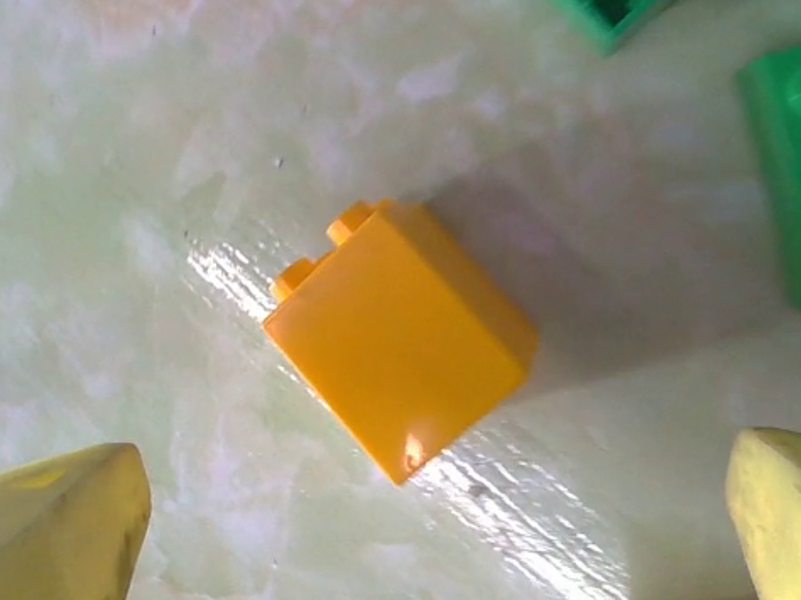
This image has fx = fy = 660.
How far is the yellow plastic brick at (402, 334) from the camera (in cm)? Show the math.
Real size ≈ 3.8 cm
Opposite edges: (331, 250), (476, 420)
Size in pixels = √((476 − 331)² + (420 − 250)²) = 223 px
Distance = focal length × real size ÷ size in pixels = 660 × 3.8 ÷ 223 = 11.2 cm
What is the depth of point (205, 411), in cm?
15.8
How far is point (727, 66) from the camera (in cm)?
13.0
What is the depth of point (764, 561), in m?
0.084
